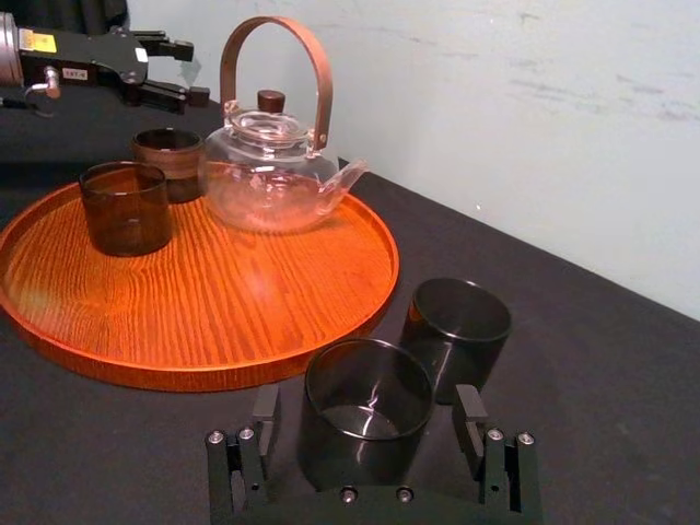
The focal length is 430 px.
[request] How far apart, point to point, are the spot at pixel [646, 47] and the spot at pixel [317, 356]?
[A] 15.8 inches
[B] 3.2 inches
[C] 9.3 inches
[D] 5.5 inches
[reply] [A]
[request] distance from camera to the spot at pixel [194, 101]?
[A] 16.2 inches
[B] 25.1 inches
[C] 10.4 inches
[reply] [A]
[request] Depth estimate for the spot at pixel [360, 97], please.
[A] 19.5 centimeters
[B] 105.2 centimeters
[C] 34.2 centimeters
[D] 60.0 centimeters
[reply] [D]
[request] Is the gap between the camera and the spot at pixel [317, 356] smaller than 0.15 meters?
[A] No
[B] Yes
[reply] [A]
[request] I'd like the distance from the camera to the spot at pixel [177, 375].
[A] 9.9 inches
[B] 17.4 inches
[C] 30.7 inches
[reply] [A]
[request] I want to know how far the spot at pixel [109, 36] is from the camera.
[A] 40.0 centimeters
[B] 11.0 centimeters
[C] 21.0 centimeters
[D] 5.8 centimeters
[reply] [A]
